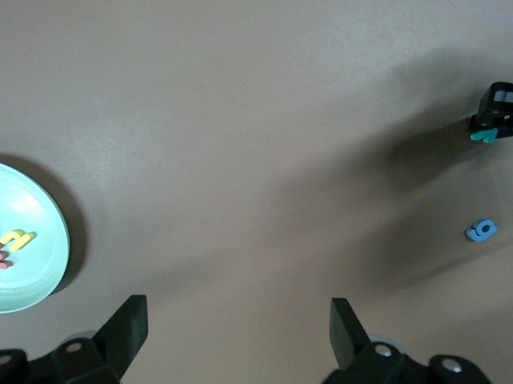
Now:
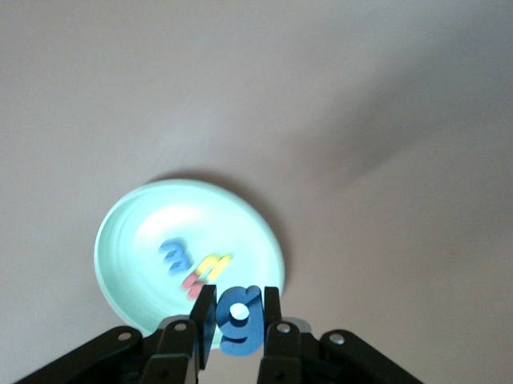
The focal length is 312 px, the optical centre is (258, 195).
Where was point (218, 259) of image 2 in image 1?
[21, 236]
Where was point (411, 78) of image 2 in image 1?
[190, 130]
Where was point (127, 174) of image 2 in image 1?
out of view
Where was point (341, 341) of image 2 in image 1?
on the gripper
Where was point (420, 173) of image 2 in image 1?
[191, 199]
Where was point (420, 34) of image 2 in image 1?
[198, 101]
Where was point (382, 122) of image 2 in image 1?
[167, 156]
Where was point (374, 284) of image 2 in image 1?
[151, 282]
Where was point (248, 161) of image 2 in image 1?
[62, 161]
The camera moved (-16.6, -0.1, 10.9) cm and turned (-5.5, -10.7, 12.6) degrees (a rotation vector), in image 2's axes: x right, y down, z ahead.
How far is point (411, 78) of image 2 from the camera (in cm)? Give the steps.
In image 1: (190, 130)
Lens distortion: small
Without the rotation = (190, 130) rotated by (5.5, 10.7, -12.6) degrees = (232, 111)
Parallax in x = 232 - 411 = -179 px
Pixels from centre = 232 - 258 = -26 px
Depth = (focal length · move right - pixels from centre · move ahead) / parallax = (312 · (-16.6) - (-26) · 10.9) / (-179) = (-5179.2 - (-283.4)) / (-179) = -4895.8 / (-179) = 27.4 cm
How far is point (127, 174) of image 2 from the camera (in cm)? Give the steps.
In image 1: out of view, so can't triangulate
Depth ≈ 32.2 cm
